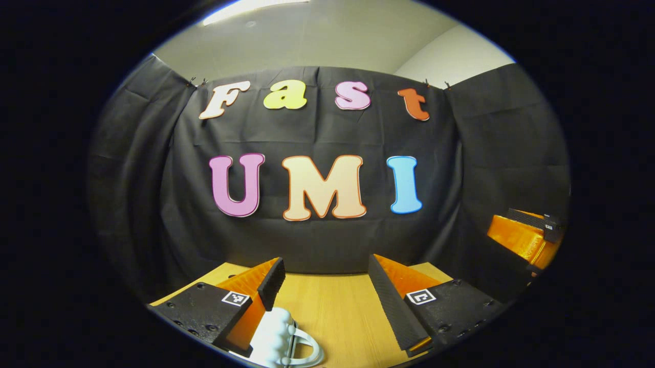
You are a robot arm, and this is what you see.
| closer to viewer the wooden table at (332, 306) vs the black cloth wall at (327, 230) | The wooden table. |
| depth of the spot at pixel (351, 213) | 65.9 centimetres. |
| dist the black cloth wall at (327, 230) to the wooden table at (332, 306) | 35.2 centimetres. |
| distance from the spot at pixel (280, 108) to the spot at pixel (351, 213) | 64.9 centimetres. |
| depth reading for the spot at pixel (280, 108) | 69.6 centimetres. |
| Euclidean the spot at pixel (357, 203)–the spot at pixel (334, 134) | 35.4 centimetres. |
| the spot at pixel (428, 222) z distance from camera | 64.9 centimetres. |
